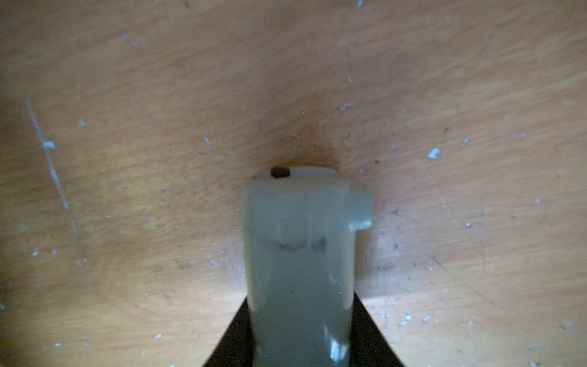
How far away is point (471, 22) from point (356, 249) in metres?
0.083

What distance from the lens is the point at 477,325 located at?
3.78 inches

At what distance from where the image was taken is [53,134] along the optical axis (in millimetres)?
87

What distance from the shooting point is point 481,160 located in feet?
0.249

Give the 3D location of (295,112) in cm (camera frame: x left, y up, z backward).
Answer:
(-0.1, 2.4, -7.6)

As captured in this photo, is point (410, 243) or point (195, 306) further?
point (195, 306)

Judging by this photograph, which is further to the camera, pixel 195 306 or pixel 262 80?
pixel 195 306

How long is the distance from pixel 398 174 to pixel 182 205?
0.300ft

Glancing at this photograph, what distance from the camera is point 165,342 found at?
4.60 inches

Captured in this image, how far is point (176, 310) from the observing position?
0.358 feet

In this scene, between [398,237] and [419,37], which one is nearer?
[419,37]

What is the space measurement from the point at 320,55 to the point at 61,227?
0.141m

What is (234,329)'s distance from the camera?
72 mm

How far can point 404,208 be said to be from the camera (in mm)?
83

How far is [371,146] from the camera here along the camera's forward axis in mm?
78

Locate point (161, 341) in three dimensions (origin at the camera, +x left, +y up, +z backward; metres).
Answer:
(0.075, -0.084, -0.117)

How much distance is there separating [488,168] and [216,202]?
108mm

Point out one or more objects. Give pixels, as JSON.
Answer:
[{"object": "cream flashlight", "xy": [298, 254]}]
